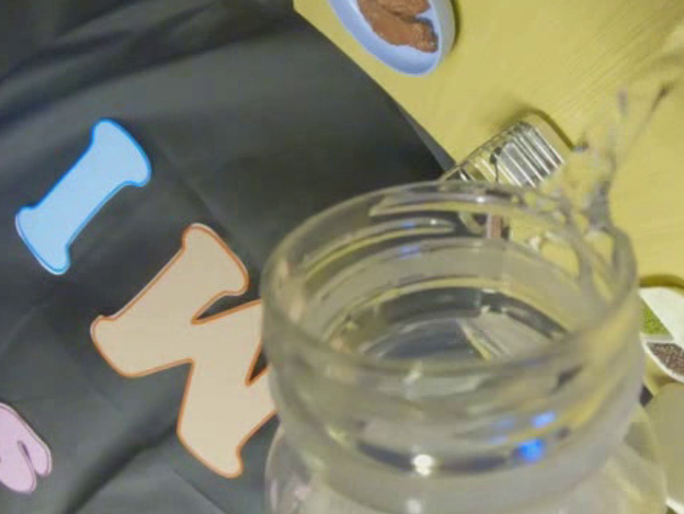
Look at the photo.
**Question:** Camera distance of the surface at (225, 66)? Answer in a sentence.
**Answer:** Along the camera's viewing axis, the surface at (225, 66) is 73 centimetres out.

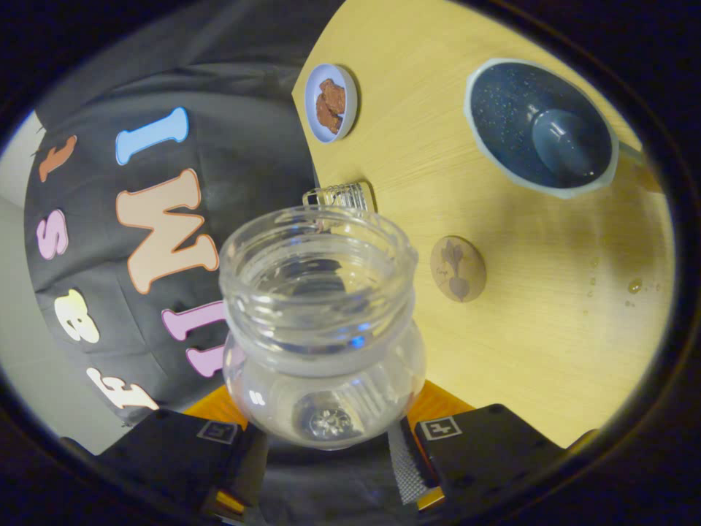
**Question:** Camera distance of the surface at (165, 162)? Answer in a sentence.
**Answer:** Along the camera's viewing axis, the surface at (165, 162) is 50 centimetres out.

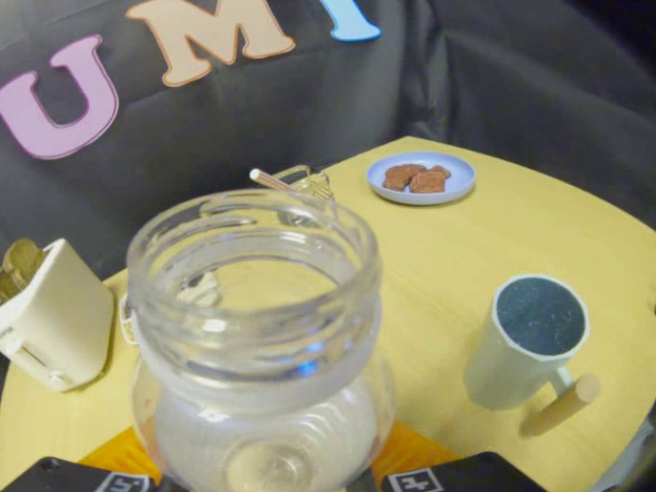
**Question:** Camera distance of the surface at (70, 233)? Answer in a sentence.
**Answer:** Along the camera's viewing axis, the surface at (70, 233) is 54 centimetres out.

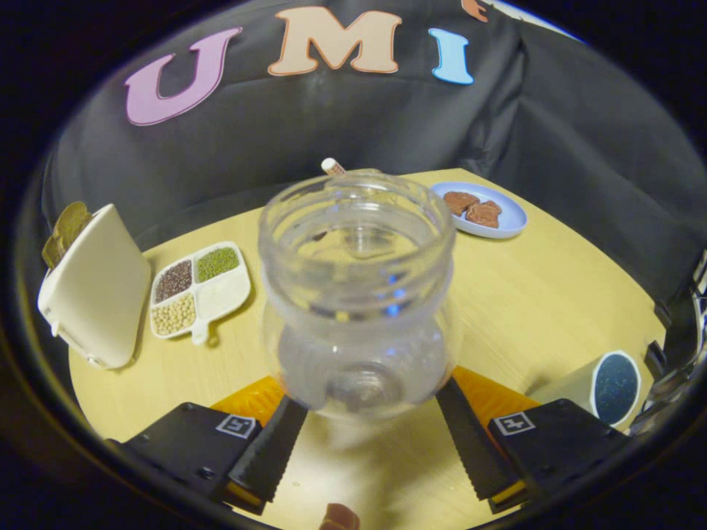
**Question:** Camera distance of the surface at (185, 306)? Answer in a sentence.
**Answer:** Along the camera's viewing axis, the surface at (185, 306) is 23 centimetres out.

